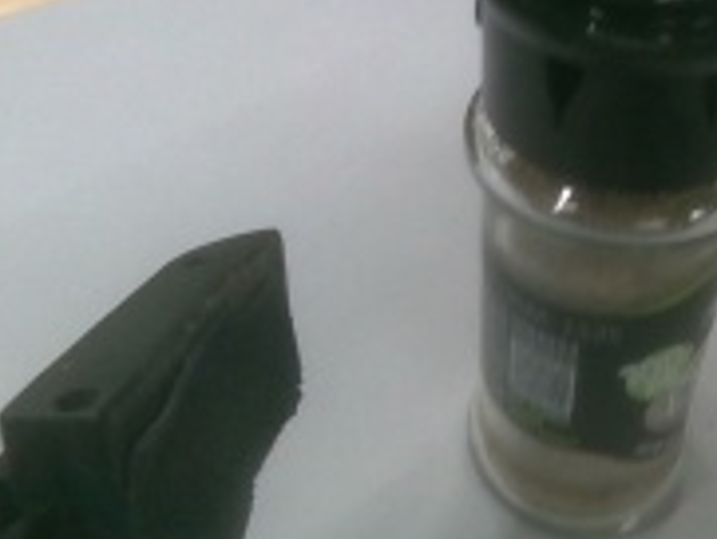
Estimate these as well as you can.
How much distance separates the camera from point 386,132 (cm)?
24.5 cm
How much distance separates the camera from the spice jar near 619,212 (cm)?
9.9 cm
How much distance separates the camera from point 580,13 (cm)?
8.6 cm
How much distance separates the camera from point 580,21 (cm)?
8.6 cm
How much distance separates the camera from point 592,410 (cm)?
12.8 cm
How much distance separates the camera from point 433,537 (cm)?
15.8 cm
